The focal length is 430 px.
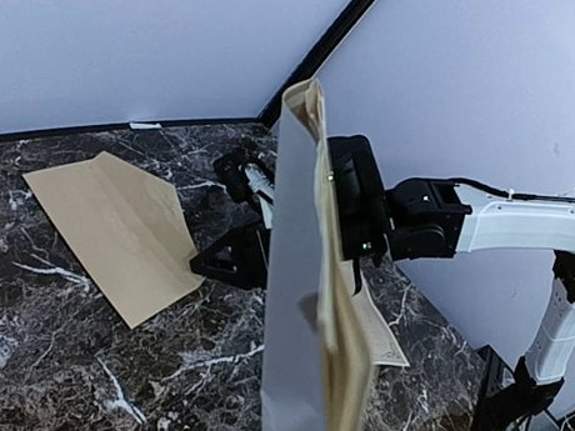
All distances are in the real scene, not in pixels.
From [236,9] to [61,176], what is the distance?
37.2 centimetres

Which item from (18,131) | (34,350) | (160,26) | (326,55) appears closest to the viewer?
(34,350)

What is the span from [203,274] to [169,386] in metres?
0.14

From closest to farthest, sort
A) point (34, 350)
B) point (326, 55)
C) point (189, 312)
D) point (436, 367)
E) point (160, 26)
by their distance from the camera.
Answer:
point (34, 350), point (189, 312), point (160, 26), point (436, 367), point (326, 55)

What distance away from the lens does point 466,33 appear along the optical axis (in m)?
0.75

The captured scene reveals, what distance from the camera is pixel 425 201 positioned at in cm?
40.2

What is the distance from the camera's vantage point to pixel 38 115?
0.49 metres

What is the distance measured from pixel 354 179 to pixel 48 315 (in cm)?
30.8

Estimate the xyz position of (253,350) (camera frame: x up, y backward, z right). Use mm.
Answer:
(-151, -467, -40)

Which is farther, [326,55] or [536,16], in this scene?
[326,55]

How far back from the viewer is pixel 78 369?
327mm

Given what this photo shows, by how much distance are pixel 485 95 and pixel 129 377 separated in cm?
77.2

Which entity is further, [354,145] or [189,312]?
[189,312]

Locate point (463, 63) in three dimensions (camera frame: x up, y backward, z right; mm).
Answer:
(307, -770, 345)

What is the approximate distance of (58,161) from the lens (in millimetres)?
479

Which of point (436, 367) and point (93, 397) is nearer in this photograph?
point (93, 397)

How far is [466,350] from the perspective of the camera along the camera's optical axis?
0.77 meters

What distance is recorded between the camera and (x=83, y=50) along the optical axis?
0.47 m

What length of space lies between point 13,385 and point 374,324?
1.627ft

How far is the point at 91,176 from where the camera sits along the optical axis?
495 millimetres

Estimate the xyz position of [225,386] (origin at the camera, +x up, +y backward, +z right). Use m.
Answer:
(-0.173, -0.410, -0.065)

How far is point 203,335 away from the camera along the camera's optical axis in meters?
0.44

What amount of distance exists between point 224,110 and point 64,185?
0.46 metres
